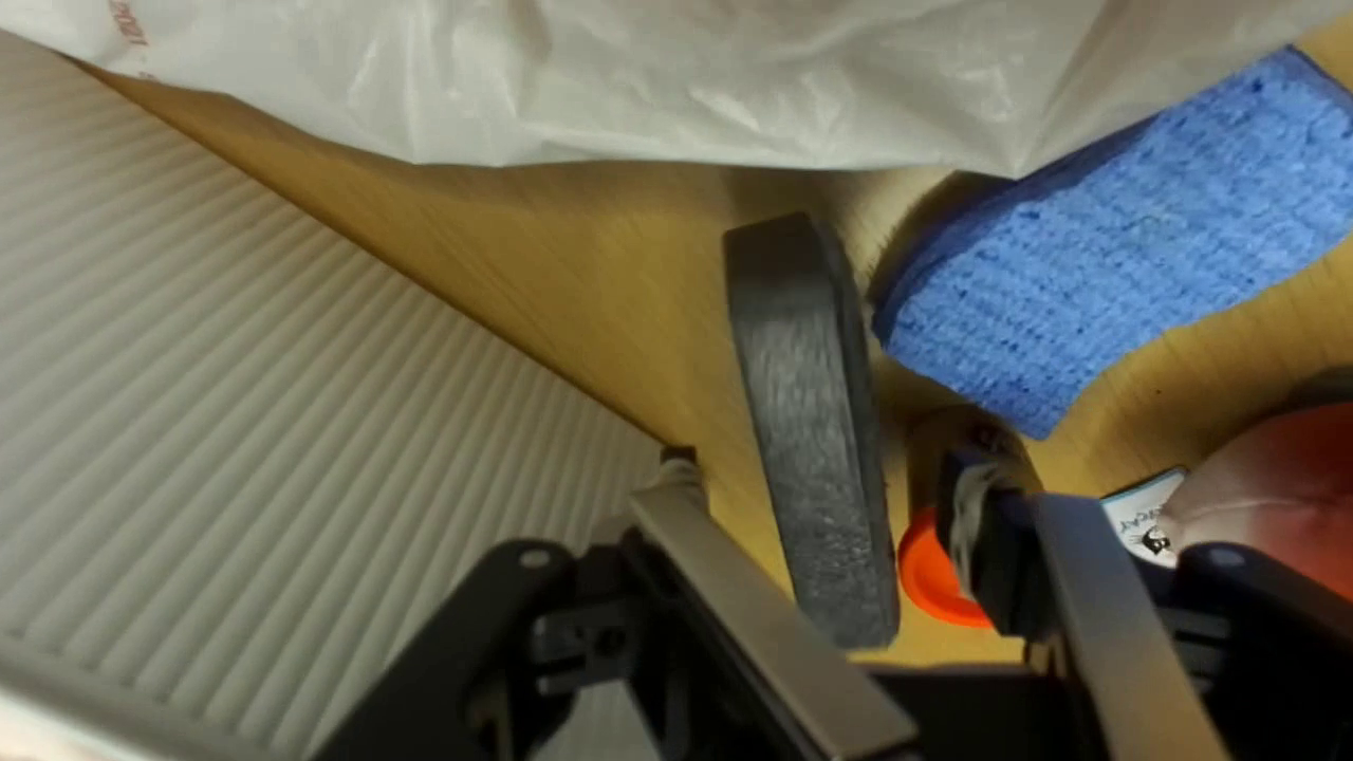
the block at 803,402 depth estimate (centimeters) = 16.9
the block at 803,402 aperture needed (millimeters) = 28
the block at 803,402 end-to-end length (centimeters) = 11.0
